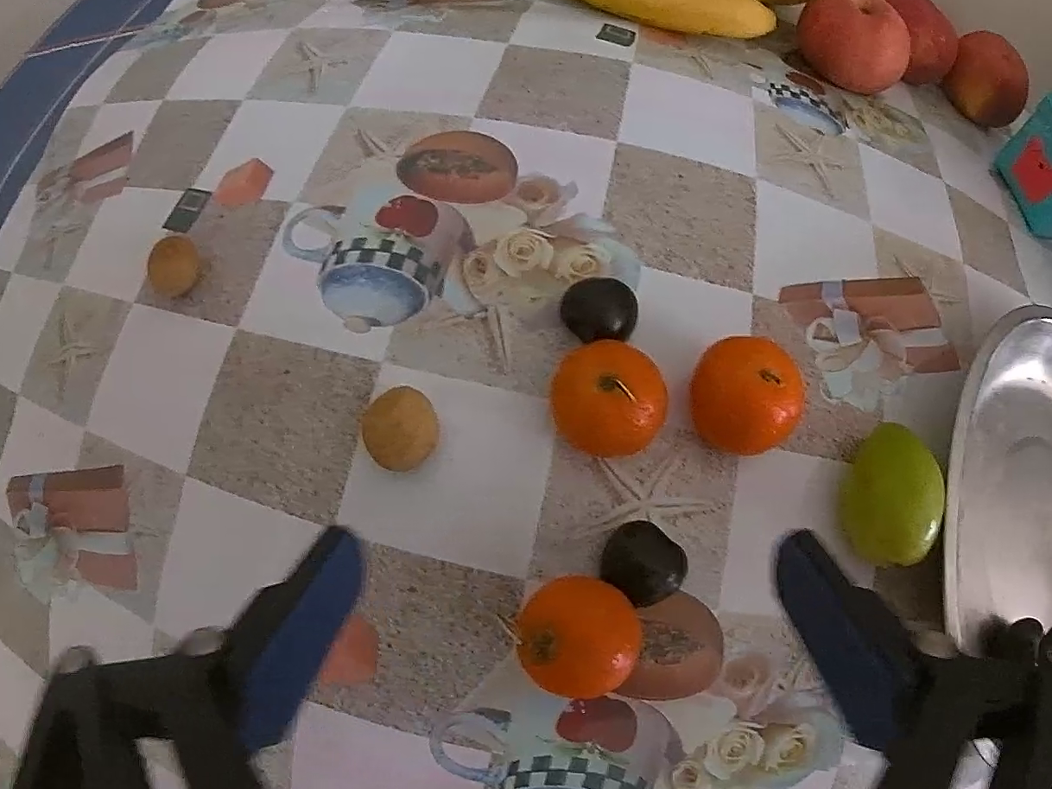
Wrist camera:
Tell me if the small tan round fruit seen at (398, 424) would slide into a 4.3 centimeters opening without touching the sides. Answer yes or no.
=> yes
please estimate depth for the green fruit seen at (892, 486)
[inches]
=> 6.0 inches
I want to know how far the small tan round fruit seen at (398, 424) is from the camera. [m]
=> 0.158 meters
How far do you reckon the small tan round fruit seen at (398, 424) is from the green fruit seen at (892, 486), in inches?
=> 6.5 inches
